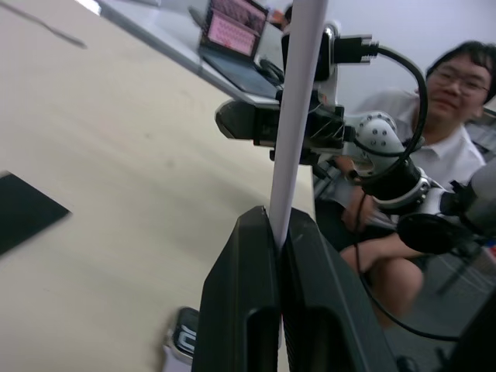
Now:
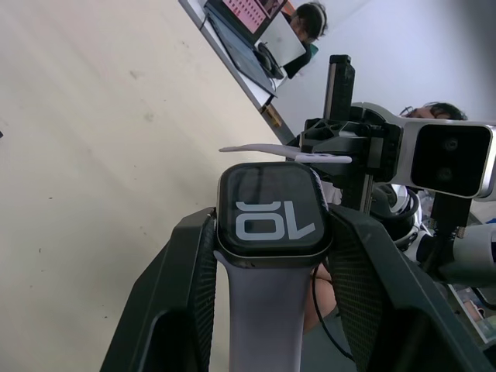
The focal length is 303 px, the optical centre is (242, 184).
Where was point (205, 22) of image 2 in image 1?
[202, 63]
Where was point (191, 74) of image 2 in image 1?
[196, 115]
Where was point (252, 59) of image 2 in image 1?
[256, 77]
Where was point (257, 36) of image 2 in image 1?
[253, 55]
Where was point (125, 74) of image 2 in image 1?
[139, 137]
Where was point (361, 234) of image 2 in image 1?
on the gripper
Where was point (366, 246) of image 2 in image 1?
on the gripper
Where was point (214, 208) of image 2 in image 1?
on the gripper
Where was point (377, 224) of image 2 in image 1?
on the gripper
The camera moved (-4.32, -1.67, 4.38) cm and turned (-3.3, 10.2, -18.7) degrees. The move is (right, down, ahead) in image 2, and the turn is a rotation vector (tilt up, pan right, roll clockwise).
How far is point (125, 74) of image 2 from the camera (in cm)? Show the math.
Same point in image 1: (139, 137)
Lens distortion: small
Corrected for the turn = (139, 137) rotated by (3.3, -10.2, 18.7) degrees = (99, 72)
Shift in x = 99 - 125 = -26 px
Pixels from centre = 99 - 242 = -143 px
Depth = (focal length * move right - pixels from centre * move ahead) / shift = (303 * (-4.32) - (-143) * 4.38) / (-26) = (-1308.96 - (-626.34)) / (-26) = -682.62 / (-26) = 26.3 cm
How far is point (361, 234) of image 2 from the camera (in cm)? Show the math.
Same point in image 1: it moves with the camera, so can't triangulate
Depth by eye ≈ 7.4 cm
